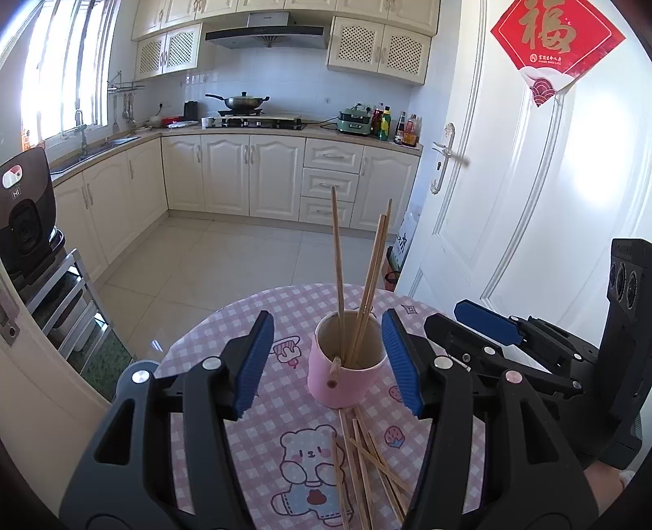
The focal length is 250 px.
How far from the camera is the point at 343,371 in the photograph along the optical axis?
21.4 cm

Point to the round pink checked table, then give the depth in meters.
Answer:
(210, 334), 0.336 meters

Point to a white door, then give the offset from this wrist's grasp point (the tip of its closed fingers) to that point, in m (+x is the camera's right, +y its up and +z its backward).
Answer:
(530,204), offset (0.429, 0.134, -0.269)

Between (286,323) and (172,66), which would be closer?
(286,323)

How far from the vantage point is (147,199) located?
5.125 ft

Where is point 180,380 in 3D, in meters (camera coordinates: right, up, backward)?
(-0.053, -0.047, -0.070)

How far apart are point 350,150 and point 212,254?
1.179m

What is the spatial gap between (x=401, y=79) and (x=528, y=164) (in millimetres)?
1675

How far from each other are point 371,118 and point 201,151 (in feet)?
4.410

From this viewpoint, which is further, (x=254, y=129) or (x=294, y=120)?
(x=294, y=120)

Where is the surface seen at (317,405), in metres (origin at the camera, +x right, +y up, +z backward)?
(-0.014, -0.193, -0.272)

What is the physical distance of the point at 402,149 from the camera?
1.602m

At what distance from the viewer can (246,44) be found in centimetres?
145.7

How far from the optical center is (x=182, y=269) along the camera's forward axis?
1.418m

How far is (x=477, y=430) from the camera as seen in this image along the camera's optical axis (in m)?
0.236

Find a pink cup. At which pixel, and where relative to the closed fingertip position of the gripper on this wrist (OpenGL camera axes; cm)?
[346,379], offset (1.8, -9.0, -9.1)

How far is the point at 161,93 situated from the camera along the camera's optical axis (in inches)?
68.67

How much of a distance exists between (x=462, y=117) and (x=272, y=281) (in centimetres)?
127.2

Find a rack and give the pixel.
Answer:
(86, 317)

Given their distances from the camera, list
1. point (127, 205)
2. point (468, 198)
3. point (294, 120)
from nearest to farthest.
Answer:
point (468, 198) < point (127, 205) < point (294, 120)

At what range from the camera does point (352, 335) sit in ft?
0.889
